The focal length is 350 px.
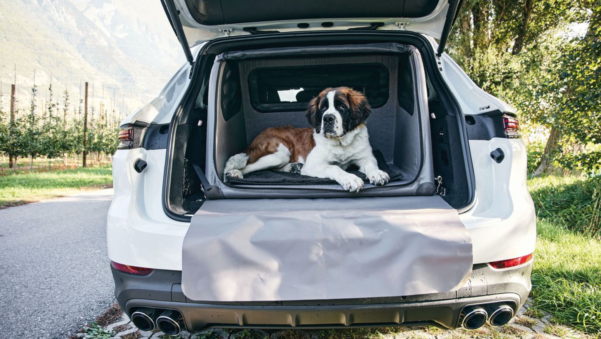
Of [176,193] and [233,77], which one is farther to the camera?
[233,77]

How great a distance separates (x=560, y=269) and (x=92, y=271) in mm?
4741

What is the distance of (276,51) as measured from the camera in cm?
268

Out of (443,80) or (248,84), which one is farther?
(248,84)

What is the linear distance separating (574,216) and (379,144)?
3761mm

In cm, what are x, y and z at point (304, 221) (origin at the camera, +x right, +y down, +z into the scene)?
(2, 25, 175)

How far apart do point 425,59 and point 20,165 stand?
2527 cm

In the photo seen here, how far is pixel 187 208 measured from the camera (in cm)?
211

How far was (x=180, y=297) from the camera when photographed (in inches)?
68.3

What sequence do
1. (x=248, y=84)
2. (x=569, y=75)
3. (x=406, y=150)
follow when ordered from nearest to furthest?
1. (x=406, y=150)
2. (x=248, y=84)
3. (x=569, y=75)

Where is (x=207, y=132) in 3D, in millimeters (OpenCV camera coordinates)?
(-632, -254, 2416)

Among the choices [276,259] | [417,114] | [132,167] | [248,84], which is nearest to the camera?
[276,259]

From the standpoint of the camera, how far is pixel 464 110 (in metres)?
2.29

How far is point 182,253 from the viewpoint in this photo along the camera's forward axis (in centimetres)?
168

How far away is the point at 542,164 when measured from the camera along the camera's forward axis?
29.6ft

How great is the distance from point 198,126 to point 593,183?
638 cm

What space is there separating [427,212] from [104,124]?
32391mm

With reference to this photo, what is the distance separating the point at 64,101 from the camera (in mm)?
23859

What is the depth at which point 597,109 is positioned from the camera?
5176mm

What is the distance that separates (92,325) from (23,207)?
262 inches

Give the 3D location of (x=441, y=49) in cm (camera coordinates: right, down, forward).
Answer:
(105, -89, 263)

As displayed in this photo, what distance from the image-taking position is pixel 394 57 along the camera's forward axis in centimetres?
366

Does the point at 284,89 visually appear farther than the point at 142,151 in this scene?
Yes
